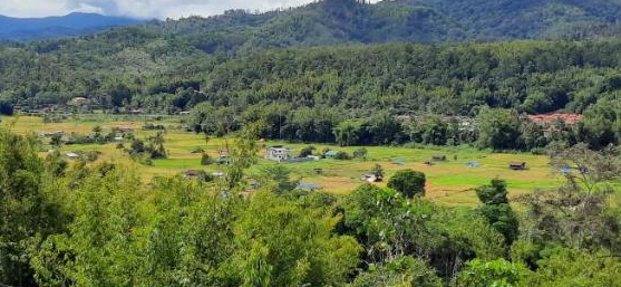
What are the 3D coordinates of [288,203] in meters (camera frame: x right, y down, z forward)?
(-0.50, 1.30, 18.52)

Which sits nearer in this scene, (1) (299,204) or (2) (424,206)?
(2) (424,206)

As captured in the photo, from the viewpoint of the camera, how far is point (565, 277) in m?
22.8

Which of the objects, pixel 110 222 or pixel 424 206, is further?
pixel 110 222

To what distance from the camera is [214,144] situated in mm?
69300

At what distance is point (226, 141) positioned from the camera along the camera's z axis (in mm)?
14612

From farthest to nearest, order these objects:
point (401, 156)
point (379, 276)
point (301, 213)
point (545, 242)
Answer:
point (401, 156) > point (545, 242) > point (301, 213) > point (379, 276)

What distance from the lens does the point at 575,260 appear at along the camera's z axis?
2657cm

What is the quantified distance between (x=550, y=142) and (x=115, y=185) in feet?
215

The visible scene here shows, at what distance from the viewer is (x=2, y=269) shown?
20491 mm

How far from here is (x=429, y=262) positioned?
3198 cm

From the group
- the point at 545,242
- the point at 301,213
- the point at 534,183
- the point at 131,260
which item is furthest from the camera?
the point at 534,183

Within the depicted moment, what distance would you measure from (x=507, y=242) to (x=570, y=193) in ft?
10.4

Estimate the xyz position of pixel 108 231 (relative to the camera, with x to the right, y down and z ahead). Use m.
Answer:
(-3.28, 1.43, 13.68)

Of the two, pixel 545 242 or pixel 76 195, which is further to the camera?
pixel 545 242

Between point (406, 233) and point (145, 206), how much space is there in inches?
362

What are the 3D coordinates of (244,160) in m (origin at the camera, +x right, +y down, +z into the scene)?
(-1.09, 0.27, 13.92)

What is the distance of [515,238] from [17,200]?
70.6ft

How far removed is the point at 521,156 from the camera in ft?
252

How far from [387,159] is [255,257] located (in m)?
66.6

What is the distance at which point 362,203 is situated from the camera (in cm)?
838

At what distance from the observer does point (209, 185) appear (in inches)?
630

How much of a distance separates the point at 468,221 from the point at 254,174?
20764 mm
